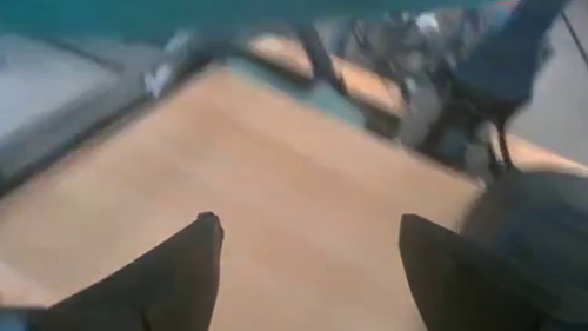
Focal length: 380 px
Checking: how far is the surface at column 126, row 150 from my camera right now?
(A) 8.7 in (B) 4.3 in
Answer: A
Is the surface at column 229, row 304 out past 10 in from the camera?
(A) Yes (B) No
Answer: B
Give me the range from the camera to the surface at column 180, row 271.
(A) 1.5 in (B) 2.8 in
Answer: B
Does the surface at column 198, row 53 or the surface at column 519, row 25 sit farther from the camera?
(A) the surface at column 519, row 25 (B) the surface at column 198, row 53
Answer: B
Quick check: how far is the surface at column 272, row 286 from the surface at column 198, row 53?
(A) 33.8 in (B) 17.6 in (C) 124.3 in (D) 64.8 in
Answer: B
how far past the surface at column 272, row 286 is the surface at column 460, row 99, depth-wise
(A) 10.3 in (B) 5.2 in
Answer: A
